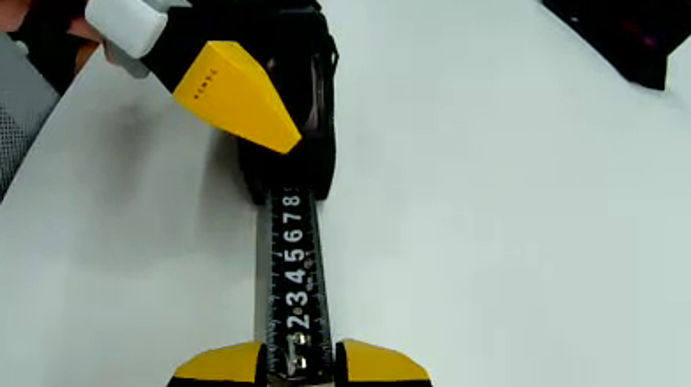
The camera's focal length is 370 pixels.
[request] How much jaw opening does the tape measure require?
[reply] 0.021 meters
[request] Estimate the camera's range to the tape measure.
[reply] 0.114 meters
